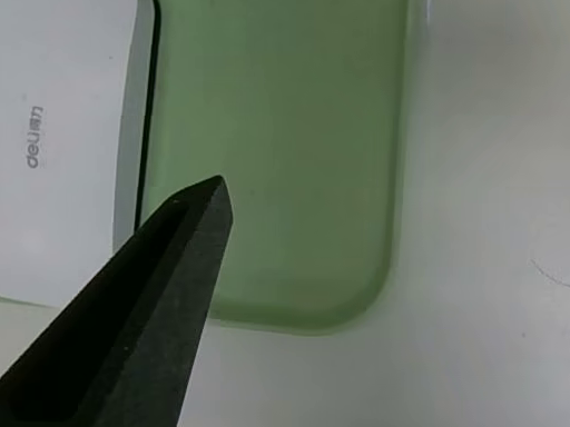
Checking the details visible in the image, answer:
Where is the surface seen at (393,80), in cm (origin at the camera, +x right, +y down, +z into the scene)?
(4.2, -5.1, 27.7)

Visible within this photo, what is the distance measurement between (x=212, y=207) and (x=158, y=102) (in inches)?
7.47

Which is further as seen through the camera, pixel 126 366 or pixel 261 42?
pixel 261 42

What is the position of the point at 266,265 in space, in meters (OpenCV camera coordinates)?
(-0.006, 0.021, 0.297)

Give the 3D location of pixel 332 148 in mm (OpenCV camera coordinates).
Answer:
(20, -25, 286)

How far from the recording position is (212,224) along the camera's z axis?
12.4 centimetres

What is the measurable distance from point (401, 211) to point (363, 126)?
36 mm

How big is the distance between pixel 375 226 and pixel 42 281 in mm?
128

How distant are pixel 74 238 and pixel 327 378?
11.0 centimetres

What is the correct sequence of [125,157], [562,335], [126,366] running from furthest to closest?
[125,157]
[562,335]
[126,366]

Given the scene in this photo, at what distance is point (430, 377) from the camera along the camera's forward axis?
283mm

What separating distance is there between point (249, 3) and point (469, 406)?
180 millimetres

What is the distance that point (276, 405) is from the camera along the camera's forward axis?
11.92 inches

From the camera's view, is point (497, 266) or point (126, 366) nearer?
point (126, 366)

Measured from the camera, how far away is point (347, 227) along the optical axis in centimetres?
28.7

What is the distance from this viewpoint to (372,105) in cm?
28.0

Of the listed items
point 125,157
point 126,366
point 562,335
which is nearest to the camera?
point 126,366

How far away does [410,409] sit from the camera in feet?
0.939

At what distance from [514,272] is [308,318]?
8.4cm

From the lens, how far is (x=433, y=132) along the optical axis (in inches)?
10.84

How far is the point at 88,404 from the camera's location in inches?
3.35

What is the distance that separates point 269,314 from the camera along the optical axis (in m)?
0.299
